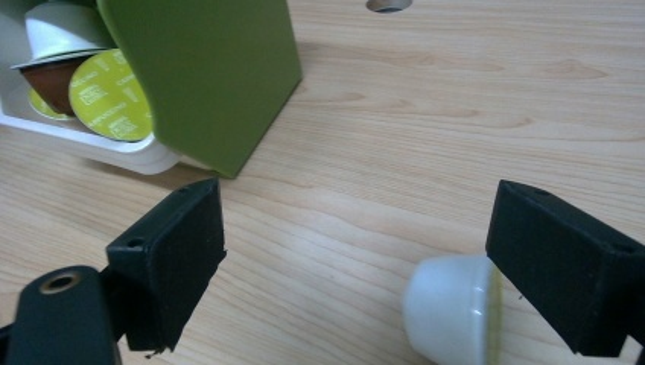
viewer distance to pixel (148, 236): 66mm
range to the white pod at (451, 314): 112mm
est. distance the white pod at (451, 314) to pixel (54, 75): 221mm
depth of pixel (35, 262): 204mm
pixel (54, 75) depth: 174mm
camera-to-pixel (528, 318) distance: 145mm
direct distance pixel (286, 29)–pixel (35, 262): 224mm
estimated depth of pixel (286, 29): 237mm
